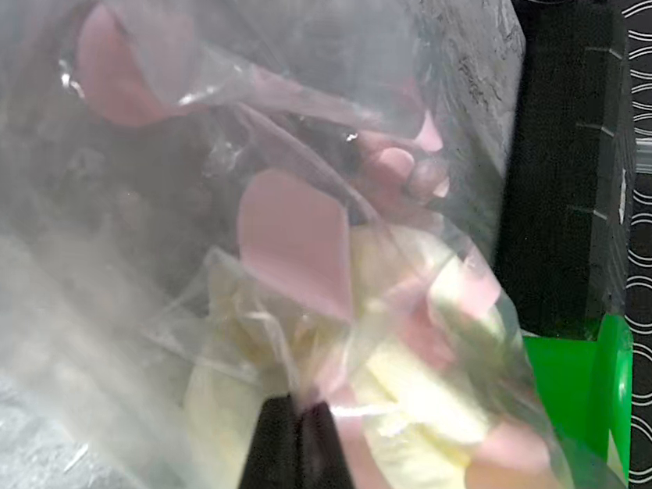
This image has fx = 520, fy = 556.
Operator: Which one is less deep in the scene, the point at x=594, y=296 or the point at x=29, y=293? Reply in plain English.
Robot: The point at x=29, y=293.
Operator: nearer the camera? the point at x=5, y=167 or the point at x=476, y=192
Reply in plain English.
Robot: That would be the point at x=5, y=167.
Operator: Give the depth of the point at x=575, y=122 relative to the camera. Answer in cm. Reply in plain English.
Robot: Depth: 44.2 centimetres.
